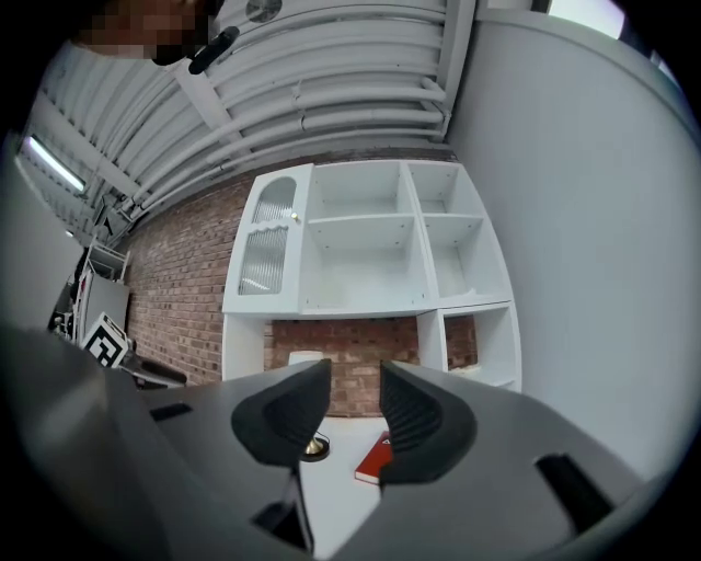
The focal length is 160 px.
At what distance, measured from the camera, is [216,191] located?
1.223 m

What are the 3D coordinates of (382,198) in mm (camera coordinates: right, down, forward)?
(173, -446, 858)

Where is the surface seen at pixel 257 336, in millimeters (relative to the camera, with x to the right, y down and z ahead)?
(-421, 262, 659)

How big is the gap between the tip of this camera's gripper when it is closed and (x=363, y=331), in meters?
0.663

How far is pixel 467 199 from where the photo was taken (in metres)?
0.610

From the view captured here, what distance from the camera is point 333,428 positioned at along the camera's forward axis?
21.53 inches

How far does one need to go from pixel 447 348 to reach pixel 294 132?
1.676 metres

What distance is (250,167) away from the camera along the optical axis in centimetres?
122.5

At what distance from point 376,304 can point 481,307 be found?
404 mm

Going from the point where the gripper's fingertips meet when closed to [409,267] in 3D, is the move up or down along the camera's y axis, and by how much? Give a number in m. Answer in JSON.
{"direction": "up", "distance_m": 0.099}

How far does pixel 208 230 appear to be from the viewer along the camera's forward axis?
1061mm

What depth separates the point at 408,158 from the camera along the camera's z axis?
107.5cm

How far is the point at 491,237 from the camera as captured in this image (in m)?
0.497

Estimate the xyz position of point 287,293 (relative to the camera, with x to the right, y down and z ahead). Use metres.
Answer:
(-0.195, 0.044, 0.478)

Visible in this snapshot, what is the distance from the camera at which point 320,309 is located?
47.8cm

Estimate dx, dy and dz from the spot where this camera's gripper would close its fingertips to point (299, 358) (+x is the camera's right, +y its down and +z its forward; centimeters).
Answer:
(-16.0, 20.3, 37.5)

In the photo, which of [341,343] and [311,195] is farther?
[341,343]

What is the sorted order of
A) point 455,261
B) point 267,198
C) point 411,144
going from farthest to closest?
point 411,144, point 455,261, point 267,198

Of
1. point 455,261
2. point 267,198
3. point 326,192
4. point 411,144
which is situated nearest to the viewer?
point 267,198

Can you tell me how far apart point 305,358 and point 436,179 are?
96.8cm

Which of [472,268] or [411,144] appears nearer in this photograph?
[472,268]

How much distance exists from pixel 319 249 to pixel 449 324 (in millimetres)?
708

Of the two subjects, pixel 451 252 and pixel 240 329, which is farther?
pixel 451 252

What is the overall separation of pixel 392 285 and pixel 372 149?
116.6cm

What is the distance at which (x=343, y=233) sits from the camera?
64.7cm

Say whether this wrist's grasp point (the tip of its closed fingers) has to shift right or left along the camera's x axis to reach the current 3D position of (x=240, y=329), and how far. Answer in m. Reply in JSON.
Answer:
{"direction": "left", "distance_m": 0.425}

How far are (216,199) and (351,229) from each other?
1.464m
